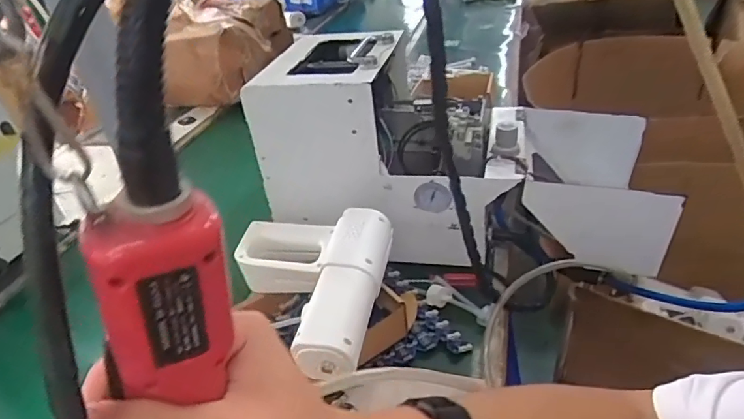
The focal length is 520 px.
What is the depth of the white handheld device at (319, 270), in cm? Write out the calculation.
Opposite edges: (348, 208), (348, 372)
Actual size ≈ 18.5 cm
Apparent size = 372 − 208 = 164 px
Depth = focal length × actual size ÷ apparent size = 520 × 18.5 ÷ 164 = 58.7 cm
